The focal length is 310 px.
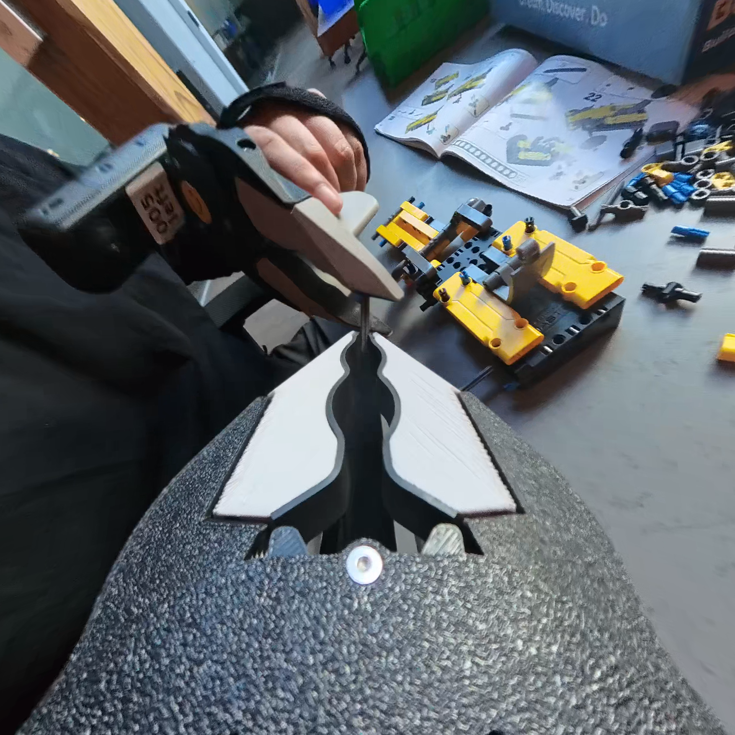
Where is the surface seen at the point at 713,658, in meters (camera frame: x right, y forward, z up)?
(0.122, 0.109, -0.103)

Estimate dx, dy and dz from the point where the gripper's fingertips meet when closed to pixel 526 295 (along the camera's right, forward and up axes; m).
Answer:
(0.094, 0.029, 0.028)

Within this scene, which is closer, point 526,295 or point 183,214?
point 526,295

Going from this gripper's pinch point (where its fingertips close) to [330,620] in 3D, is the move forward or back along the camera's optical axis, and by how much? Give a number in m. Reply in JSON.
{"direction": "back", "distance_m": 0.108}

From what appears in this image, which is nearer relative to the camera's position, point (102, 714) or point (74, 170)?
point (102, 714)

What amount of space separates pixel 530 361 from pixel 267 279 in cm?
17.0

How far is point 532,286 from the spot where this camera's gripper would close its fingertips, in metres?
0.095

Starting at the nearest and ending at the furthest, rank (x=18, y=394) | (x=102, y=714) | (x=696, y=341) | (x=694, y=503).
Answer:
(x=102, y=714) → (x=694, y=503) → (x=696, y=341) → (x=18, y=394)

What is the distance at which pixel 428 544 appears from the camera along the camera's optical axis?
0.058 m

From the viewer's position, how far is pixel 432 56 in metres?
0.466

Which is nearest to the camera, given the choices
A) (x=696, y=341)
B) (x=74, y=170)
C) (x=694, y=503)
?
(x=694, y=503)

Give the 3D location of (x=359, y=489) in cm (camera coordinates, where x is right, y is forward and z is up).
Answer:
(-0.7, 24.6, -9.8)

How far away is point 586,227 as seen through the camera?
21.0 cm

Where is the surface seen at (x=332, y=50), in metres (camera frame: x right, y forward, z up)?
(-0.068, 0.609, 0.625)

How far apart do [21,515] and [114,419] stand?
65mm

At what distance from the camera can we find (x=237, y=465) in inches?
2.88

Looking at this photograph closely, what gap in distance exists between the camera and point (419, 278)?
0.727 feet

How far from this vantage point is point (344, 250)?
14.4 cm

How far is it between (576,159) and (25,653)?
17.57 inches

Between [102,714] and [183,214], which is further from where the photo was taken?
[183,214]

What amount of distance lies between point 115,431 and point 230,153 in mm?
186

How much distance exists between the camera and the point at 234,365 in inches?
11.61

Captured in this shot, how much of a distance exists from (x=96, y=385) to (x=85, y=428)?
0.101 ft

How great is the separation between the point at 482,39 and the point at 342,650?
0.622 metres

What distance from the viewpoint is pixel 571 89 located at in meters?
0.269

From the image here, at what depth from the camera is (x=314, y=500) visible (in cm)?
6.7

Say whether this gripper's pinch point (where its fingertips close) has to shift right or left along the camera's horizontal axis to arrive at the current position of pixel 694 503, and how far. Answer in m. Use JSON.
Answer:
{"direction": "right", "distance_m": 0.136}
